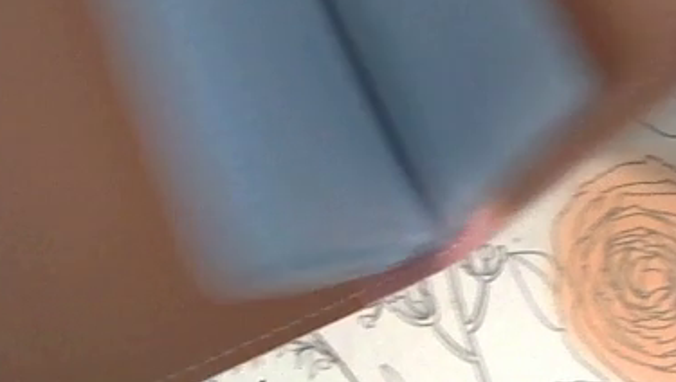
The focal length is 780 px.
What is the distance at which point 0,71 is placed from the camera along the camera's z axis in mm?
114

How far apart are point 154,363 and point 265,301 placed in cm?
1.8

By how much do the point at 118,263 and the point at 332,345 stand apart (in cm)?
7.6

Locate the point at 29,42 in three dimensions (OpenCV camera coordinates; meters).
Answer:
(-0.041, -0.021, 0.116)

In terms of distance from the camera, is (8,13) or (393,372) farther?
(393,372)

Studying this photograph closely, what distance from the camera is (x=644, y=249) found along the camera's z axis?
0.115 metres

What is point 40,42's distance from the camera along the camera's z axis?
0.117 m

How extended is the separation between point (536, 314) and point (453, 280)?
0.019 m

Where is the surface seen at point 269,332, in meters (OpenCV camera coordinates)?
(-0.009, 0.021, 0.121)

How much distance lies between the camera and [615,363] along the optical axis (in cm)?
12.4

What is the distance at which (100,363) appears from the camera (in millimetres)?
109

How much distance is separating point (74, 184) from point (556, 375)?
0.271 feet

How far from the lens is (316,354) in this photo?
0.185 meters

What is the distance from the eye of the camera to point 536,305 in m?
0.134

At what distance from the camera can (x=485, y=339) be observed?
0.145m

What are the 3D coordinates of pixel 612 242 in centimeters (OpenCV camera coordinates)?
(4.4, 0.9, 12.0)

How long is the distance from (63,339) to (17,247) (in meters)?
0.013

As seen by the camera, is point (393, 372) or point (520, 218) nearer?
point (520, 218)

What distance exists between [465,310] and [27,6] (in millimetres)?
87

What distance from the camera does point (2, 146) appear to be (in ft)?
0.364
